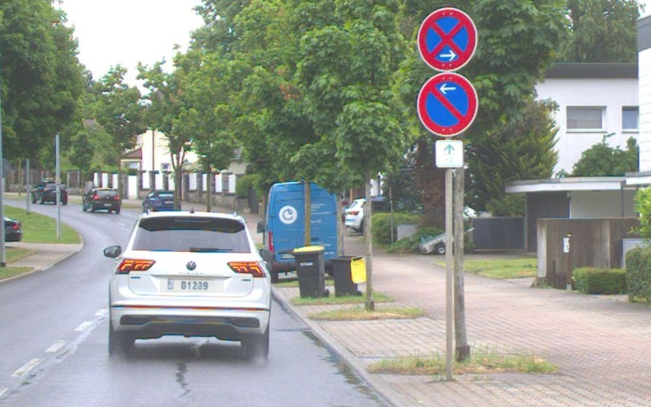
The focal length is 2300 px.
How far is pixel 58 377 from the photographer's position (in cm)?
2104

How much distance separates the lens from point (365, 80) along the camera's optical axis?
3704 centimetres

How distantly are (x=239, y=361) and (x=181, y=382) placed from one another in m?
3.27

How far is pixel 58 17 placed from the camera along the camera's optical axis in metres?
75.9

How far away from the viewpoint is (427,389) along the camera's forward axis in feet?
64.5

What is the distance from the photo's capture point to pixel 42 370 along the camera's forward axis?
72.0ft

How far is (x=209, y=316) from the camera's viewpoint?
24.7 metres

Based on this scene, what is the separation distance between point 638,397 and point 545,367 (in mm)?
3739

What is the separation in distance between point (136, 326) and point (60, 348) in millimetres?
861

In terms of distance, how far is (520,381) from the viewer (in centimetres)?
2042

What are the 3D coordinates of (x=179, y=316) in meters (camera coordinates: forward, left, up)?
(24.73, 1.57, -1.21)

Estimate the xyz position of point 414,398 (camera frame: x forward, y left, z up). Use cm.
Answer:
(1912, -74, -161)

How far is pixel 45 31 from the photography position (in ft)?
247

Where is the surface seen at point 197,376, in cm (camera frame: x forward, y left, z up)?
(2149, 120, -160)

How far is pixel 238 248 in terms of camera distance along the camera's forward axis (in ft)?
81.5
